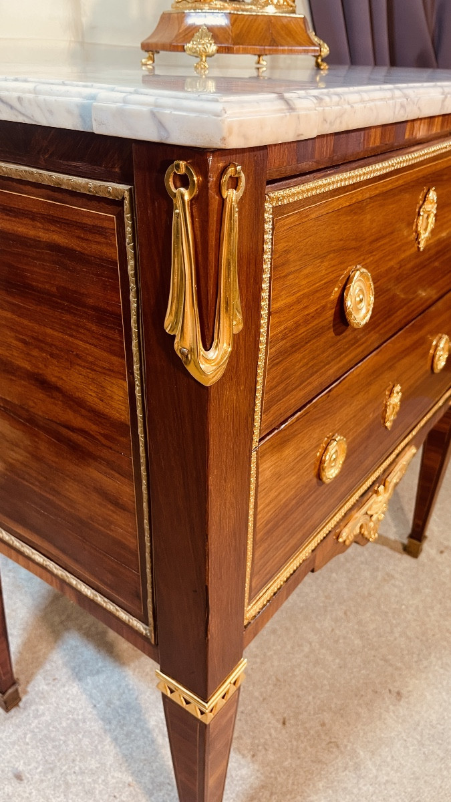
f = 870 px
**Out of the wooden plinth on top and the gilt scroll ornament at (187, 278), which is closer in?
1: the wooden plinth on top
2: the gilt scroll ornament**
2

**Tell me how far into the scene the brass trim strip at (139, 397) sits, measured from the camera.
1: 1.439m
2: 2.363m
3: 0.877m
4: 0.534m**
3

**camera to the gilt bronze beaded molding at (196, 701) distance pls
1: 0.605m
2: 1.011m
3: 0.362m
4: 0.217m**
2

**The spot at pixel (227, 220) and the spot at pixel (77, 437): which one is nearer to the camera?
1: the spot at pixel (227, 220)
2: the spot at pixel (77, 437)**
1

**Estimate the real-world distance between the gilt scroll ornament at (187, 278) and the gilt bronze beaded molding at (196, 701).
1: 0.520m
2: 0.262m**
1

